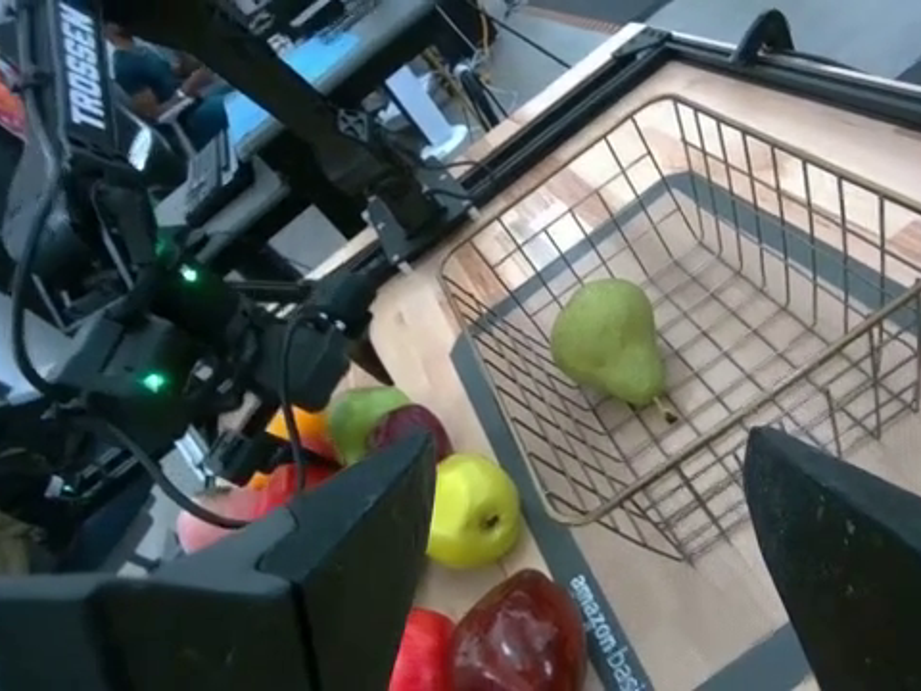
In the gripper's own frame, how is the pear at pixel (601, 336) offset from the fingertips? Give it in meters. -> 0.031 meters to the right, 0.082 meters down, 0.308 meters forward.
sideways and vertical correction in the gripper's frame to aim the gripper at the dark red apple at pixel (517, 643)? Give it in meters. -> 0.022 meters to the left, 0.188 meters down.
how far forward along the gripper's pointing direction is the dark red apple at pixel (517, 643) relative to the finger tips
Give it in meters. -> About 0.144 meters.
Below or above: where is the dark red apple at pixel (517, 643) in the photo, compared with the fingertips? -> Below.
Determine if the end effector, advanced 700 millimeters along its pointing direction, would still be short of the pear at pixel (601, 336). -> No.
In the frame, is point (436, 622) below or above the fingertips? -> Below.
